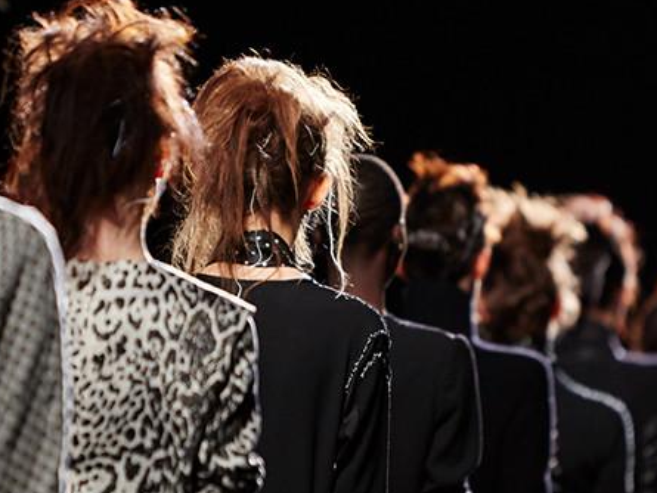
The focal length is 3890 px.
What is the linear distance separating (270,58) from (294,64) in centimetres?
43

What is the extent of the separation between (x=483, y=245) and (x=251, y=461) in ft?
10.7

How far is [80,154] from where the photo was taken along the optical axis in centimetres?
532

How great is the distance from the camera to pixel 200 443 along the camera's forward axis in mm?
5274

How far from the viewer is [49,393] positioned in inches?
174

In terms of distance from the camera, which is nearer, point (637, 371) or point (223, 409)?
point (223, 409)

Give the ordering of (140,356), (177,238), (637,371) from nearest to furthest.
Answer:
(140,356), (177,238), (637,371)

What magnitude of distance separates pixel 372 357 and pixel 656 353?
5753 millimetres

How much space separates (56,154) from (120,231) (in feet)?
0.45

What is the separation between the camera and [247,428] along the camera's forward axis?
5.36 meters

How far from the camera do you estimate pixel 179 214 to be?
23.3 feet

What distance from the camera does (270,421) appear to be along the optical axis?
6493mm

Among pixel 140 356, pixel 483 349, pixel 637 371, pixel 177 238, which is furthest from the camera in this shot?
pixel 637 371

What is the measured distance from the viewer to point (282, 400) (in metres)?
6.49

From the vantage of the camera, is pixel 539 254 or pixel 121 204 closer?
pixel 121 204

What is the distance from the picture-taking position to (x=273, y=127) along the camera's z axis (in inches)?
264

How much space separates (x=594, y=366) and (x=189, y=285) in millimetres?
5248

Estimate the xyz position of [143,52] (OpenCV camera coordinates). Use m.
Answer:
(-0.26, -0.27, 5.41)

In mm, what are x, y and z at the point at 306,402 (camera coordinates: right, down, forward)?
(-37, 260, 6498)

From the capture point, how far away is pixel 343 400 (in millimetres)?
6526

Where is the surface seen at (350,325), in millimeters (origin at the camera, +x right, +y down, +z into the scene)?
(37, 132, 6527)

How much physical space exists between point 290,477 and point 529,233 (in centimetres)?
308

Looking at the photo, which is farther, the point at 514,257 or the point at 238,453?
the point at 514,257
